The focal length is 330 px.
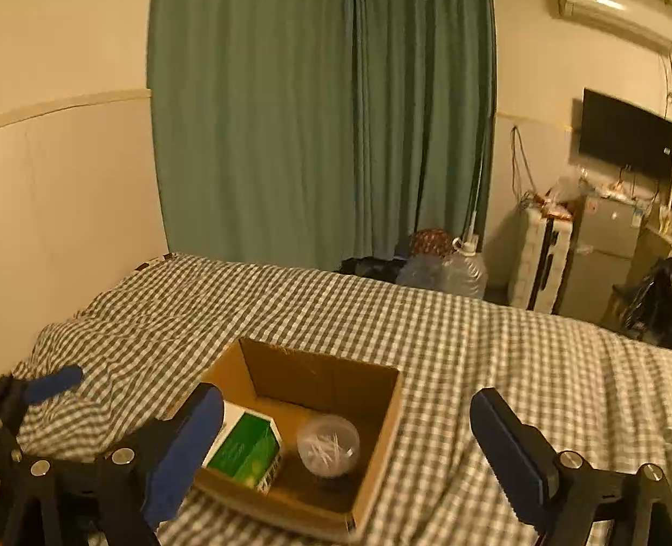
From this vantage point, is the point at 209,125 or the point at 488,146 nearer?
the point at 209,125

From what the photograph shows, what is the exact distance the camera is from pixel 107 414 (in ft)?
1.36

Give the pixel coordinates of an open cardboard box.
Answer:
(381, 452)

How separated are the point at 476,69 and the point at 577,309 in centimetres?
162.9

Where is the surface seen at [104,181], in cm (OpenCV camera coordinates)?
(-57.0, -23.5, 65.6)

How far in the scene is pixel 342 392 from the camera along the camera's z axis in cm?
39.5

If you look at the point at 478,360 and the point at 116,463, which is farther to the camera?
the point at 478,360

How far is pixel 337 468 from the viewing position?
0.918 feet

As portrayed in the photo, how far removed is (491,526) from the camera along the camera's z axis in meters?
0.24

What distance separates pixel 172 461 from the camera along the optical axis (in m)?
0.07

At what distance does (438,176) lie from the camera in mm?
2177

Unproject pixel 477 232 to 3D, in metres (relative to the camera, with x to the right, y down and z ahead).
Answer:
(0.961, -0.289, 2.124)

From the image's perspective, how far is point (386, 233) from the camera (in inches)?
96.18

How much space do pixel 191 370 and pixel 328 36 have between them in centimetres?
195.0

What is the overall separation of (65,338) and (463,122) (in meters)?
2.26

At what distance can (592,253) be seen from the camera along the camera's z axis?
56.24 inches

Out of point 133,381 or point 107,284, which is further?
point 107,284

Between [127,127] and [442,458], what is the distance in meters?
0.97
